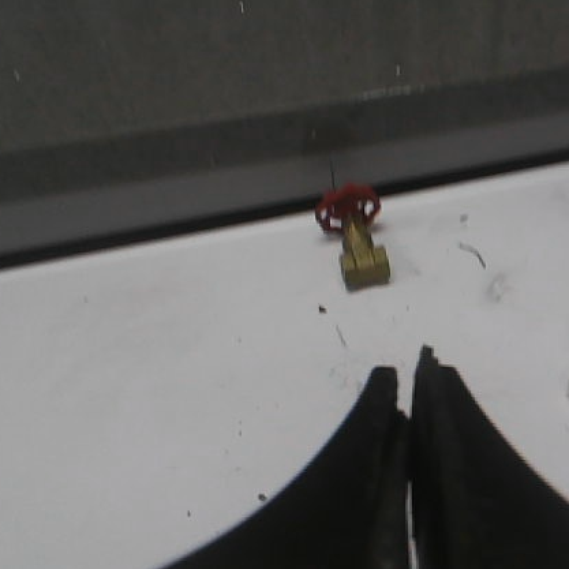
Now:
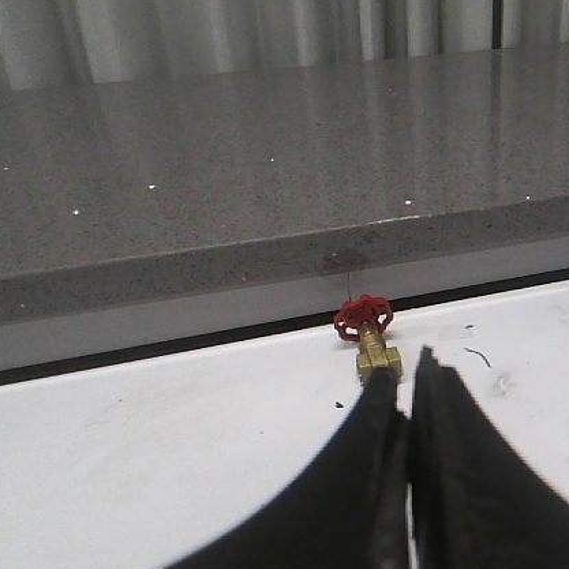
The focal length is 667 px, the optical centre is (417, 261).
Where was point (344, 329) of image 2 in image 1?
[327, 222]
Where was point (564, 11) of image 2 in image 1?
out of view
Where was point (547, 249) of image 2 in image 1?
[554, 126]
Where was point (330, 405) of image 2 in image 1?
[314, 309]
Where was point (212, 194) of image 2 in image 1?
[172, 54]
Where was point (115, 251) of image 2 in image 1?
[61, 130]
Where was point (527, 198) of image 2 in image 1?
[535, 66]
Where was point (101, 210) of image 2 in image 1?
[45, 74]
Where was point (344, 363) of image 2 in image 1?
[327, 261]
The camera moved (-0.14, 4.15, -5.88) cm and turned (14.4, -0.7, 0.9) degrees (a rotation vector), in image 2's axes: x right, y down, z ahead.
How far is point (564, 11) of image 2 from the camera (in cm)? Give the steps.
In image 1: out of view, so can't triangulate
Depth by eye ≈ 123.3 cm
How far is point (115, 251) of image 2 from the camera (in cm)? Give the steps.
In image 1: (61, 130)
Lens distortion: small
Without the rotation = (61, 130) rotated by (-14.4, 0.7, -0.9) degrees = (76, 305)
Parallax in y = 305 - 251 = 54 px
Pixels from centre = 305 - 261 = 44 px
Depth = (focal length * move down - pixels from centre * move ahead) / parallax = (667 * 4.15 - 44 * (-5.88)) / 54 = (2768.05 - (-258.72)) / 54 = 3026.77 / 54 = 56.1 cm
